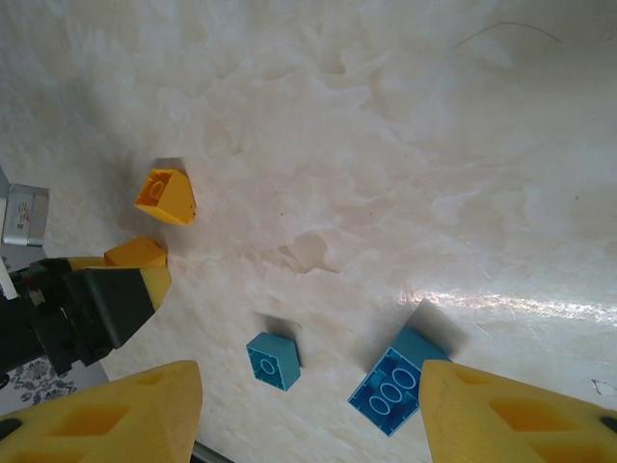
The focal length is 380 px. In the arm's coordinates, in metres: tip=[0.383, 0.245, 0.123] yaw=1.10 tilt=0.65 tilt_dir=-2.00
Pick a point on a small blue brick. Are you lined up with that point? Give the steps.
Small blue brick: pixel (387, 395)
Going straight down, the gripper lands at: (457, 223)
Error right in the picture ~ -0.014 m
Error up in the picture ~ -0.104 m
Picture right, in the arm's axes = (cos(yaw), sin(yaw)) = (cos(1.10), sin(1.10)) = (0.454, 0.891)
Picture up, in the arm's axes = (-sin(yaw), cos(yaw)) = (-0.891, 0.454)
Move = error right * picture right + error up * picture up = -0.014 * (0.454, 0.891) + (-0.104) * (-0.891, 0.454) = (0.086, -0.060) m
Target = tip + move = (0.383, 0.245) + (0.086, -0.060) = (0.469, 0.185) m
Distance to move = sqrt(0.086**2 + (-0.060)**2) = 0.105 m
Lined up (within 0.02 m)? 0.105 >= 0.02, so no
